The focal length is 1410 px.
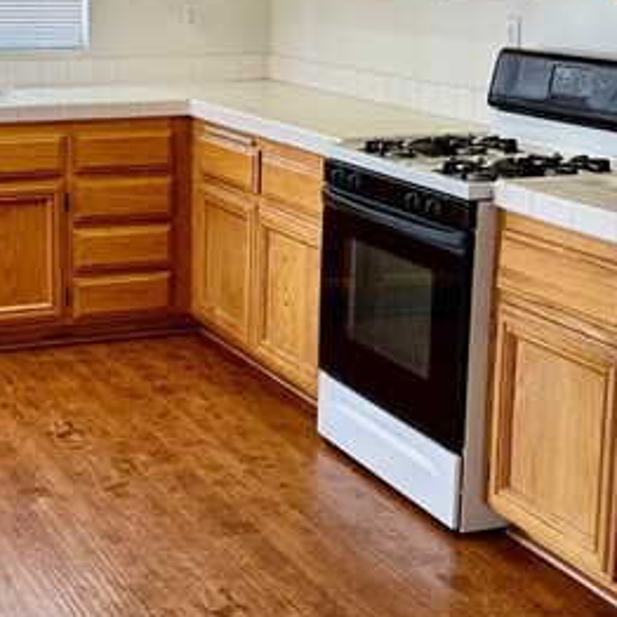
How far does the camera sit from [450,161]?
3.77 metres

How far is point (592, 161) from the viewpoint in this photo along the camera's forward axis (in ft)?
12.3

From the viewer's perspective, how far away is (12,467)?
404 centimetres

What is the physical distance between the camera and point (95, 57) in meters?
5.67

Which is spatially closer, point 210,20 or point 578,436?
point 578,436

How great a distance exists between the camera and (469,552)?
3610mm

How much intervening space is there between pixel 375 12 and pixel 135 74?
1.18 metres

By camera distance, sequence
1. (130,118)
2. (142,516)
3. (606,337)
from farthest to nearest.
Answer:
(130,118) → (142,516) → (606,337)

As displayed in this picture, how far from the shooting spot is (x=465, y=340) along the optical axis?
358 centimetres

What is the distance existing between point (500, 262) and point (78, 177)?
2.08 metres

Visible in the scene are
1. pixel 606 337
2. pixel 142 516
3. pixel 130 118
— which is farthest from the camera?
pixel 130 118

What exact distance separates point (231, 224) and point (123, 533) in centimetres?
161

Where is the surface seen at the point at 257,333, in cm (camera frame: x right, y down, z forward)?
(-18, 8, 482)

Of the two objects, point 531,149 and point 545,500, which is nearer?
point 545,500

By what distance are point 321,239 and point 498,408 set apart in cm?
96

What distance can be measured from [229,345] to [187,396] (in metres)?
0.52

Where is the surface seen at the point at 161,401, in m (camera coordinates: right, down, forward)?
(-0.49, 0.31, 4.68)

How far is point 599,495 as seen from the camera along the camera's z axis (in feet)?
10.6

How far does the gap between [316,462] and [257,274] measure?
0.85 metres

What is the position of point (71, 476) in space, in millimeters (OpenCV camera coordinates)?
(-672, 478, 3983)

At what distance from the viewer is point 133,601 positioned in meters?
3.25

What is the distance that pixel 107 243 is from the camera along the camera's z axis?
17.1 feet

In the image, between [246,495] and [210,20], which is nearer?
[246,495]
